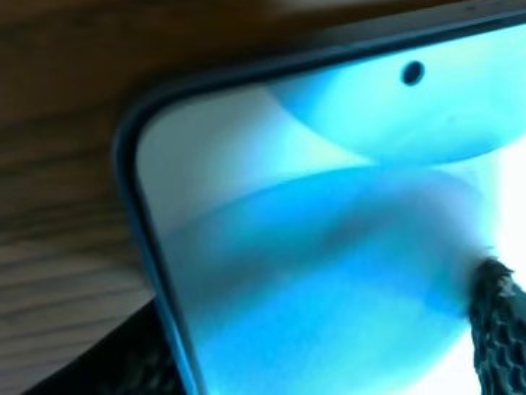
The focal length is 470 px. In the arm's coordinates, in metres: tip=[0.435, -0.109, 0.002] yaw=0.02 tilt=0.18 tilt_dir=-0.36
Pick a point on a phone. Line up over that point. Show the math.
Phone: at (338, 168)
Where the gripper would land: (319, 301)
Error right in the image ≈ 0.002 m
Error up in the image ≈ 0.036 m
Image right, in the arm's axes = (cos(yaw), sin(yaw)) = (cos(0.02), sin(0.02)) = (1.000, 0.020)
Image up, in the arm's axes = (-sin(yaw), cos(yaw)) = (-0.020, 1.000)
Move = error right * image right + error up * image up = 0.002 * (1.000, 0.020) + 0.036 * (-0.020, 1.000) = (0.001, 0.036) m
New position = tip + move = (0.435, -0.109) + (0.001, 0.036) = (0.436, -0.073) m
Distance to move = sqrt(0.001^2 + 0.036^2) = 0.036 m
Lined up to begin with (within 0.02 m)? 0.036 >= 0.02, so no
